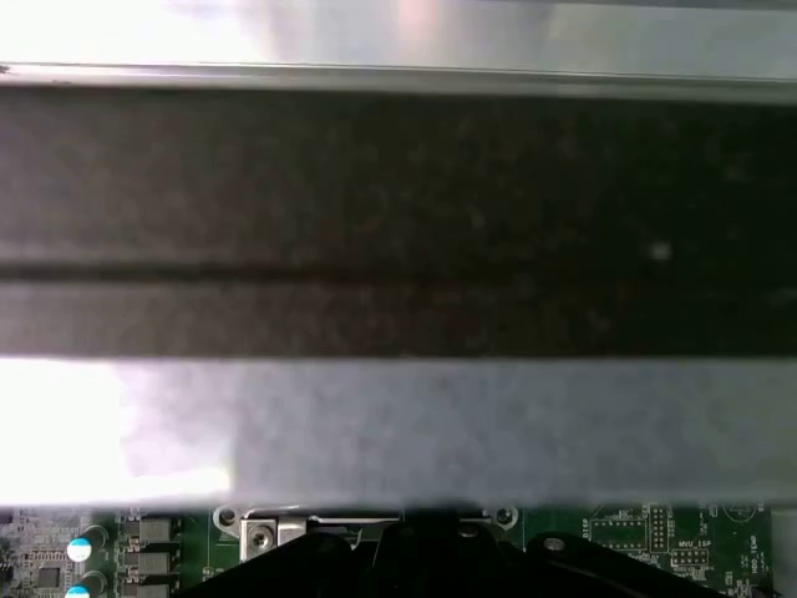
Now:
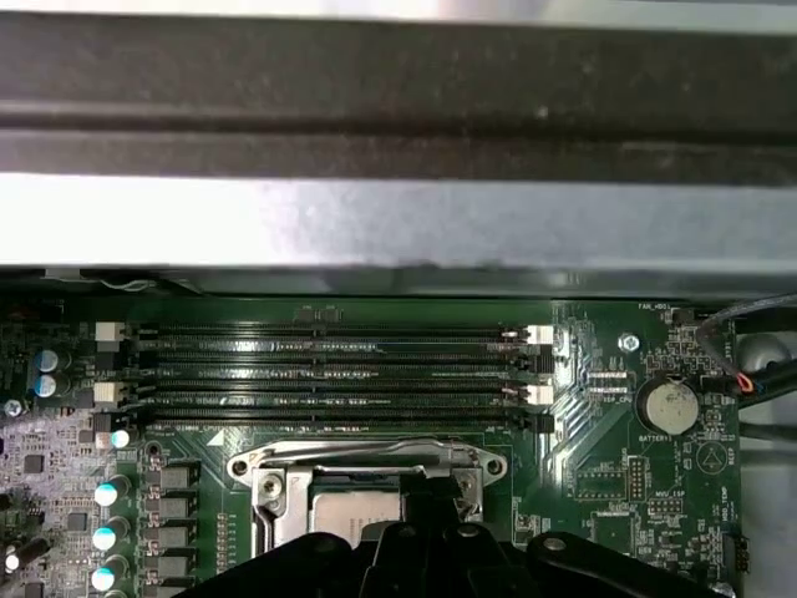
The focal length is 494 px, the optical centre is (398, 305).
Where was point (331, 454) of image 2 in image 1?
[327, 506]
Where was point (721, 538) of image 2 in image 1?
[751, 593]
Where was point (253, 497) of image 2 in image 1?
[241, 551]
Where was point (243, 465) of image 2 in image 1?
[231, 514]
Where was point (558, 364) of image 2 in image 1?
hidden
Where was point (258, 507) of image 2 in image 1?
[247, 562]
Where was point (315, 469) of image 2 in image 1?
[309, 519]
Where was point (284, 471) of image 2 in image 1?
[275, 522]
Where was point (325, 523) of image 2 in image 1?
hidden
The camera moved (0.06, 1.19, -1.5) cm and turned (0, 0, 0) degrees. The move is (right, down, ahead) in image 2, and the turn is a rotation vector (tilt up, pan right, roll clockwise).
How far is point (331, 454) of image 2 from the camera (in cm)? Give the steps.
Same point in image 1: (327, 506)
Lens distortion: small
Without the rotation = (327, 506) rotated by (0, 0, 0) degrees = (327, 506)
Disparity in y = 506 - 454 = 52 px
Pixels from centre = 506 - 305 = 201 px
Depth = (focal length · move down - pixels from centre · move ahead) / disparity = (494 · 1.19 - 201 · (-1.5)) / 52 = (587.86 - (-301.5)) / 52 = 889.36 / 52 = 17.1 cm
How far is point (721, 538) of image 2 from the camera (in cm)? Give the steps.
Same point in image 1: (751, 593)
Lens distortion: small
Without the rotation = (751, 593) rotated by (0, 0, 0) degrees = (751, 593)
Disparity in y = 593 - 538 = 55 px
Pixels from centre = 593 - 305 = 288 px
Depth = (focal length · move down - pixels from centre · move ahead) / disparity = (494 · 1.19 - 288 · (-1.5)) / 55 = (587.86 - (-432)) / 55 = 1019.86 / 55 = 18.5 cm
